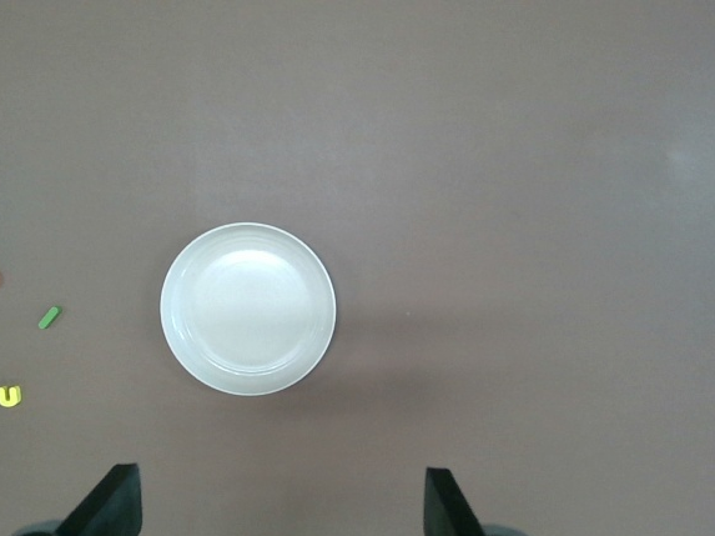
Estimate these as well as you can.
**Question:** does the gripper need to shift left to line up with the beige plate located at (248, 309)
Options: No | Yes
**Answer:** Yes

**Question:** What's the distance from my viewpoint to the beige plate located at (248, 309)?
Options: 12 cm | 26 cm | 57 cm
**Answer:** 57 cm

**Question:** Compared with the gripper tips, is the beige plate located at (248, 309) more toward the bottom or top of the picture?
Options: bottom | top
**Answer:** top

